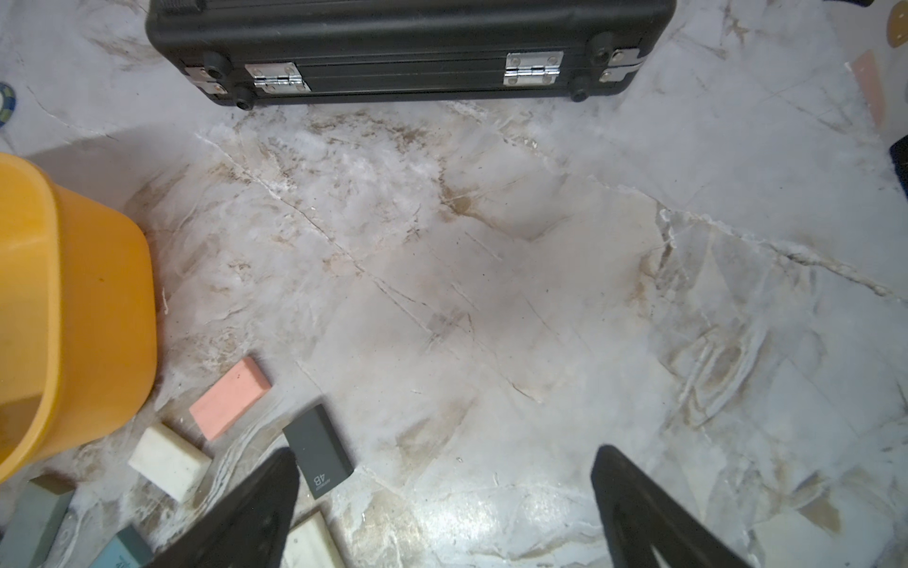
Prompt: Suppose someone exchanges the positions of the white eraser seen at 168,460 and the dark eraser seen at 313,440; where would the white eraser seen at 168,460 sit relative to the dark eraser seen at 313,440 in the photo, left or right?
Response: right

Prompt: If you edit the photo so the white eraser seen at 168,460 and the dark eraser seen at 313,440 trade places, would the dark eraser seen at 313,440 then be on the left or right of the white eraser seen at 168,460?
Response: left

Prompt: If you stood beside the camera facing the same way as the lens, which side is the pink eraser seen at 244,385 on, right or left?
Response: left

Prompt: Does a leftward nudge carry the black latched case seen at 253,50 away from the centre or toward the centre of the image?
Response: away from the centre

